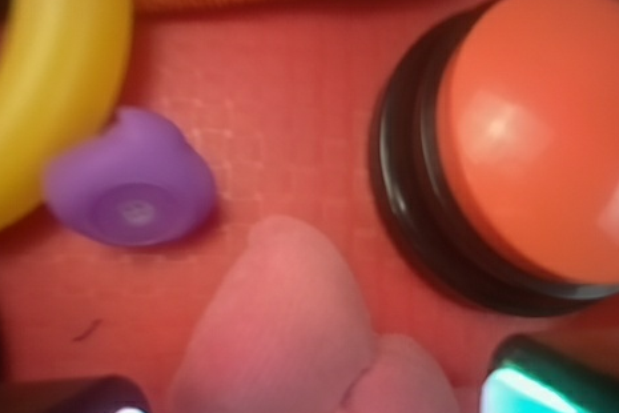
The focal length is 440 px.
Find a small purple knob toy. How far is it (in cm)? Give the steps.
Location: (133, 181)
Edges: (79, 232), (189, 144)
Span in the image = sqrt((189 - 79)^2 + (232 - 144)^2) = 141 px
True span: about 3.0 cm
Distance = focal length * true span / span in the image = 440 * 3.0 / 141 = 9.4 cm
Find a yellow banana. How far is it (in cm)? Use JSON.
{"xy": [36, 68], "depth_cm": 8.6}
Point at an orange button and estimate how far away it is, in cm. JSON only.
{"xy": [574, 135], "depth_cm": 9.3}
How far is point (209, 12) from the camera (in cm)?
11.8
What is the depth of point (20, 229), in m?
0.106
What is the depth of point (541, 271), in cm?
9.7
